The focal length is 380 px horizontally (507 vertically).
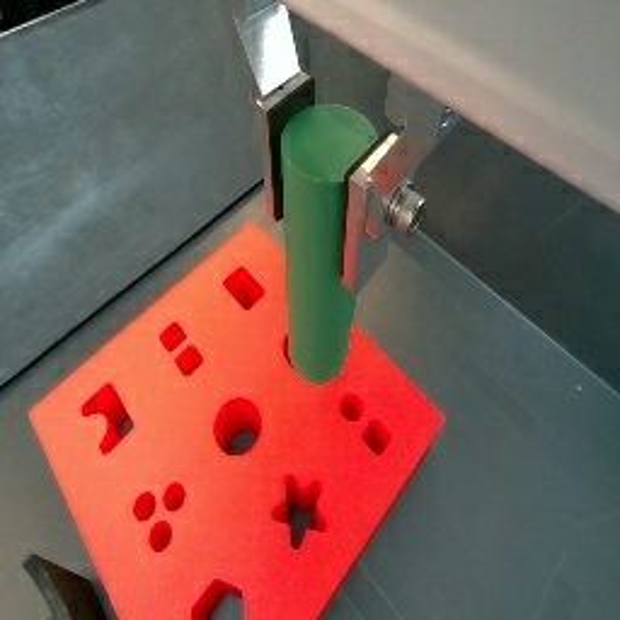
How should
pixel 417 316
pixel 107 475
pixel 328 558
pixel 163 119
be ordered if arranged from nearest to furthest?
pixel 328 558
pixel 107 475
pixel 417 316
pixel 163 119

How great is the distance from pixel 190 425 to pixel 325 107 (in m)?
0.21

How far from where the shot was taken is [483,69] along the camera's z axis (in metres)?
0.07

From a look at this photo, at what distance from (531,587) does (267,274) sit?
28.0 centimetres

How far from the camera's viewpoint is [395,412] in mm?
288

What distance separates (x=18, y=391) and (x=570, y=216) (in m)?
0.52

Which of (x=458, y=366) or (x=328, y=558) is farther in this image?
(x=458, y=366)

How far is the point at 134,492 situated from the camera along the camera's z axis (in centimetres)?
26.0

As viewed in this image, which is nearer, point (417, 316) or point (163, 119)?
point (417, 316)

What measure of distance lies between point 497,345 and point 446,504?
0.14 meters

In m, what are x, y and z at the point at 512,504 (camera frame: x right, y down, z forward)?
(0.171, 0.120, 0.306)

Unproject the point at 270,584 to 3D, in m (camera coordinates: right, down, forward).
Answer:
(-0.021, 0.130, 0.235)

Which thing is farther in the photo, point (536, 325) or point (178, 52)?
point (178, 52)

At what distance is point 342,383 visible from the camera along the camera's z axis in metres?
0.30

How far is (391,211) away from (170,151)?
37.4 cm

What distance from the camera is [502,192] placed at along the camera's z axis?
368mm

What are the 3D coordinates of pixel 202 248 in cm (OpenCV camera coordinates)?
(-11.4, -5.2, 42.8)

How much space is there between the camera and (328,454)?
0.27 metres

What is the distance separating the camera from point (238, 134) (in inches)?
18.18

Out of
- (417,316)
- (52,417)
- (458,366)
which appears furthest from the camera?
(417,316)

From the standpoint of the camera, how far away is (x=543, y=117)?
0.06m

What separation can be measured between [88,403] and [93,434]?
0.02 metres

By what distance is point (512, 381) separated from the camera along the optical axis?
1.169ft
